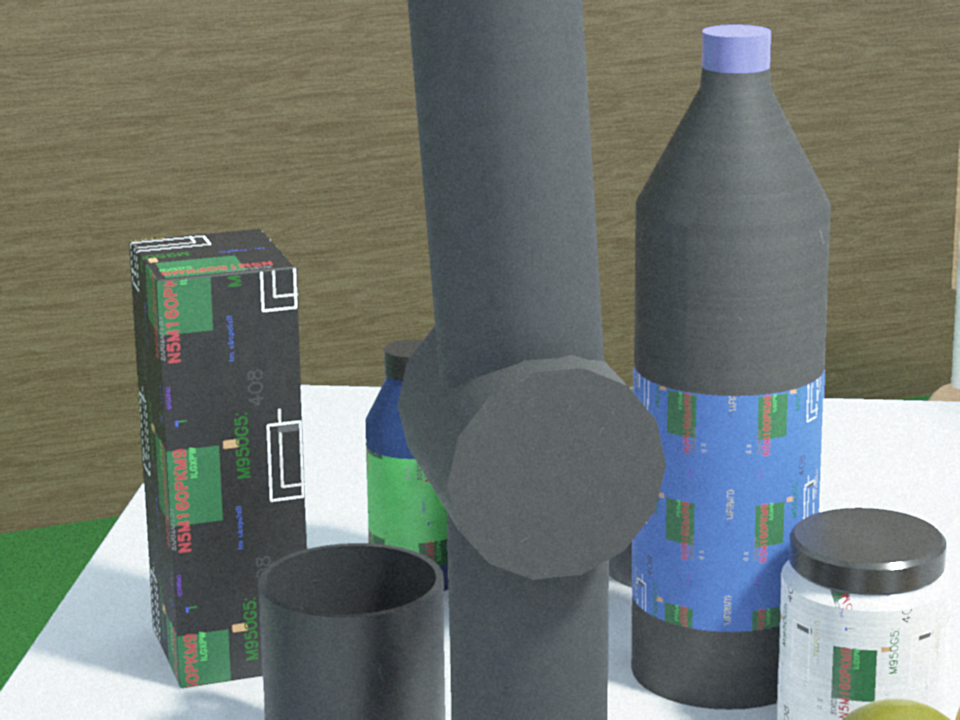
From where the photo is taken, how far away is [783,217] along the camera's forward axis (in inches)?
40.00

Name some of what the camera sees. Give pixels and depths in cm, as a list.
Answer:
- jar (862, 613): 100.1 cm
- mug (353, 648): 96.3 cm

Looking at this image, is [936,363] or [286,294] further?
[936,363]

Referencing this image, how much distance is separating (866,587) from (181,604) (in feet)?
1.061

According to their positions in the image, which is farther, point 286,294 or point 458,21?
point 286,294

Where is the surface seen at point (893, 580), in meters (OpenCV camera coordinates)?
(0.178, 0.095, 0.999)

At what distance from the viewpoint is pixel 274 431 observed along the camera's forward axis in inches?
42.80

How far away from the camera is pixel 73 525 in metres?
3.651

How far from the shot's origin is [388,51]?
3.626 m

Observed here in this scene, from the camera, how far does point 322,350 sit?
12.245ft

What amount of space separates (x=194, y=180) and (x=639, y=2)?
2.567ft

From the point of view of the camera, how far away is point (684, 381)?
3.416ft

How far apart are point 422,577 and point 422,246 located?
2.740 metres

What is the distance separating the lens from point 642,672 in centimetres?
110.7

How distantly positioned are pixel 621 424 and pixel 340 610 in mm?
258

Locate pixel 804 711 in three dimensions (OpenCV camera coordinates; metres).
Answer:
(0.144, 0.156, 1.030)

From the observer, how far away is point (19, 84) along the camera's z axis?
11.254ft

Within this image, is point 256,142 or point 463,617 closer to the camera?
point 463,617
